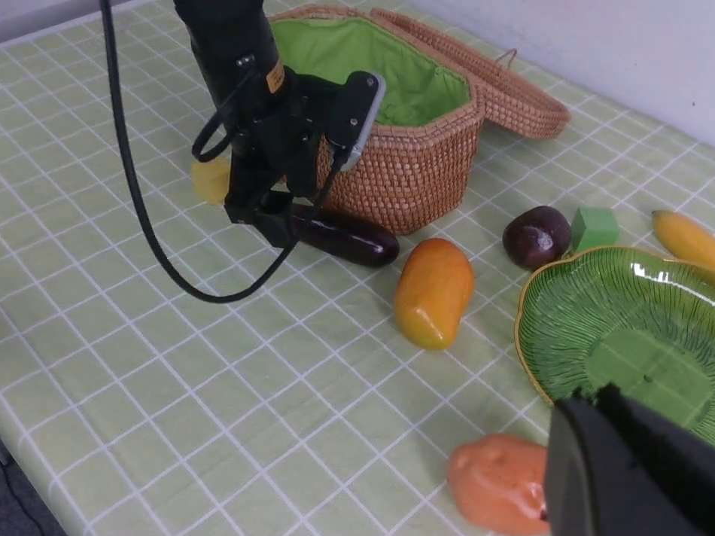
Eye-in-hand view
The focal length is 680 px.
Say the eggplant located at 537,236 is blown leftward. Does it drift toward the edge or the middle of the image? Answer: The middle
To slide the eggplant away from the yellow block located at 209,174, which way do I push it, right or left, from the camera's view? Answer: Right
Which appears later when sweeping across the photo from left to right, the yellow block located at 209,174 or the lumpy orange-brown potato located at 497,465? Answer: The lumpy orange-brown potato
If this image were displayed mirrored, would the lumpy orange-brown potato show up on the left or right half? Answer: Left
Moving sideways at a steady speed, the green block located at 594,223 would exit the picture slowest by heading which way, left or right? Answer: Left
If a flash went off at the camera, which object would its light reach last, the yellow block located at 209,174 or the lumpy orange-brown potato? Answer: The yellow block
